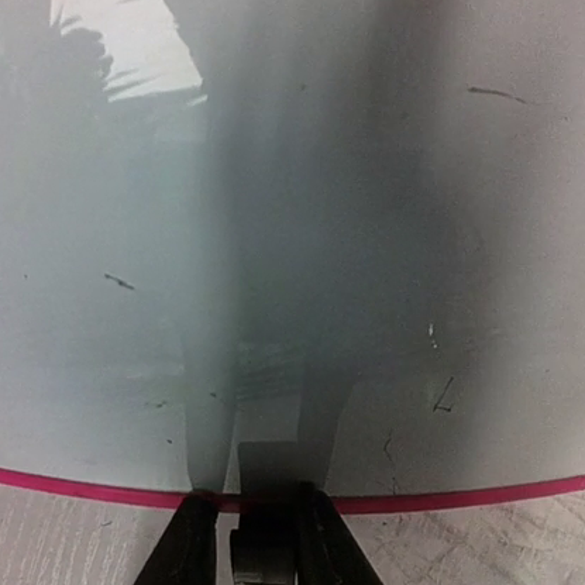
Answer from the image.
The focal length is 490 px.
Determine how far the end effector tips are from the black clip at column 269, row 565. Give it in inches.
0.5 inches.
